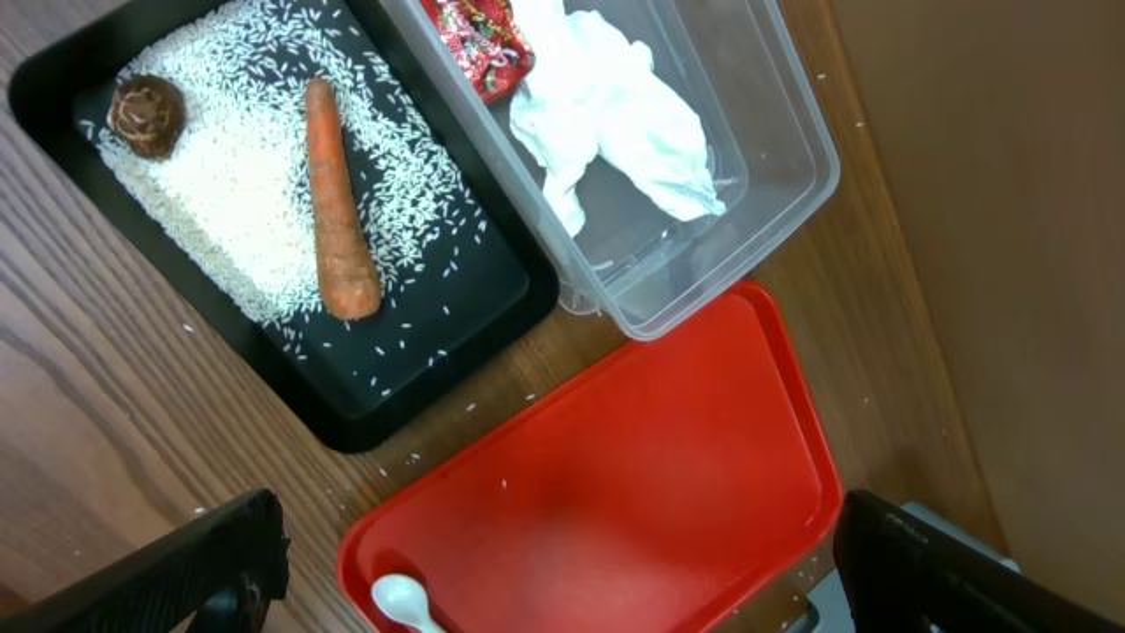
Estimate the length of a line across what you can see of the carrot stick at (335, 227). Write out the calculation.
Physical size: about 13.0 cm
Edge pixels: (305, 105), (357, 317)
Size in the image = sqrt((357 - 305)^2 + (317 - 105)^2) = 218 px
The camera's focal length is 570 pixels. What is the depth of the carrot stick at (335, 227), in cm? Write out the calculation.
Distance = focal length * physical size / size in the image = 570 * 13.0 / 218 = 34.0 cm
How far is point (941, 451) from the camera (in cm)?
62.3
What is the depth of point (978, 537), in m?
0.677
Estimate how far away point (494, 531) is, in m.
0.452
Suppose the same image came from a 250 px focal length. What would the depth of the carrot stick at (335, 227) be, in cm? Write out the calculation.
Distance = focal length * physical size / size in the image = 250 * 13.0 / 218 = 14.9 cm
